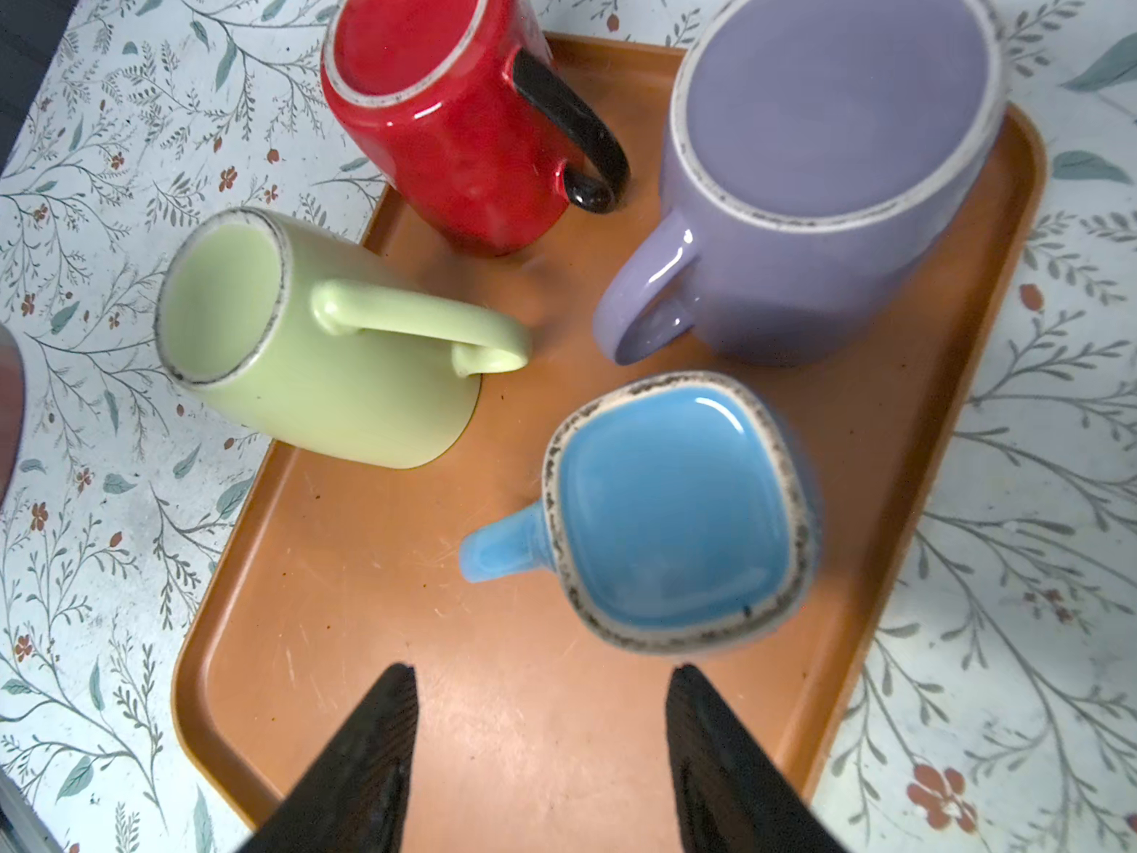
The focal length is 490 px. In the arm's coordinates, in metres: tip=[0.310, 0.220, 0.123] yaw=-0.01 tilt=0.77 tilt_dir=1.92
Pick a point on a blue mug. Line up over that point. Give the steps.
Blue mug: at (678, 508)
Spot straight below the gripper: (628, 612)
Error right in the picture ≈ 0.028 m
Error up in the picture ≈ 0.032 m
Picture right, in the arm's axes = (cos(yaw), sin(yaw)) = (cos(-0.01), sin(-0.01)) = (1.000, -0.010)
Picture up, in the arm's axes = (-sin(yaw), cos(yaw)) = (0.010, 1.000)
Move = error right × picture right + error up × picture up = 0.028 × (1.000, -0.010) + 0.032 × (0.010, 1.000) = (0.028, 0.032) m
New position = tip + move = (0.310, 0.220) + (0.028, 0.032) = (0.338, 0.252) m
Distance to move = √(0.028² + 0.032²) = 0.043 m
Lined up already (within 0.02 m)? 0.043 ≥ 0.02, so no
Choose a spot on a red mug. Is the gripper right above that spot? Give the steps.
Red mug: at (452, 116)
Spot straight below the gripper: (628, 612)
Error right in the picture ≈ -0.040 m
Error up in the picture ≈ 0.161 m
Picture right, in the arm's axes = (cos(yaw), sin(yaw)) = (cos(-0.01), sin(-0.01)) = (1.000, -0.010)
Picture up, in the arm's axes = (-sin(yaw), cos(yaw)) = (0.010, 1.000)
Move = error right × picture right + error up × picture up = -0.040 × (1.000, -0.010) + 0.161 × (0.010, 1.000) = (-0.038, 0.161) m
New position = tip + move = (0.310, 0.220) + (-0.038, 0.161) = (0.272, 0.381) m
Distance to move = √((-0.038)² + 0.161²) = 0.165 m
Lined up (within 0.02 m)? 0.165 ≥ 0.02, so no
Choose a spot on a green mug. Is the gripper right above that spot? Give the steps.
Green mug: at (323, 363)
Spot straight below the gripper: (628, 612)
Error right in the picture ≈ -0.082 m
Error up in the picture ≈ 0.080 m
Picture right, in the arm's axes = (cos(yaw), sin(yaw)) = (cos(-0.01), sin(-0.01)) = (1.000, -0.010)
Picture up, in the arm's axes = (-sin(yaw), cos(yaw)) = (0.010, 1.000)
Move = error right × picture right + error up × picture up = -0.082 × (1.000, -0.010) + 0.080 × (0.010, 1.000) = (-0.081, 0.081) m
New position = tip + move = (0.310, 0.220) + (-0.081, 0.081) = (0.229, 0.301) m
Distance to move = √((-0.081)² + 0.081²) = 0.115 m
Lined up (within 0.02 m)? 0.115 ≥ 0.02, so no
